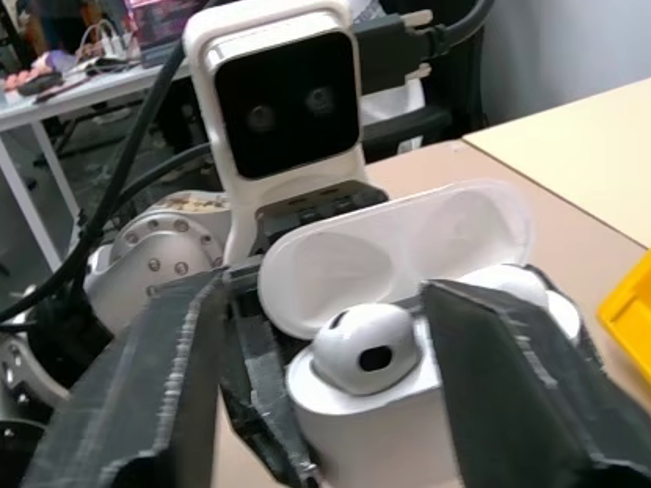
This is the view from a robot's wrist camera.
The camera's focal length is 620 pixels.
Is the spot at (366, 55) set back farther from the camera than the spot at (534, 120)?
nope

Is the spot at (82, 345) set back farther from the camera than the spot at (352, 278)?
yep

Is the spot at (312, 190) set back farther from the camera than the spot at (381, 231)?
yep

Where along the depth axis is the spot at (281, 454), counting from the camera?
11 cm

I need the actual distance from the spot at (82, 345) to the spot at (366, 55), not the on-screen one.
18 cm

what's the real distance the spot at (352, 278) to the spot at (534, 120)
71 cm

Checking: how far is the spot at (281, 454) from the spot at (381, 231)?
6 cm

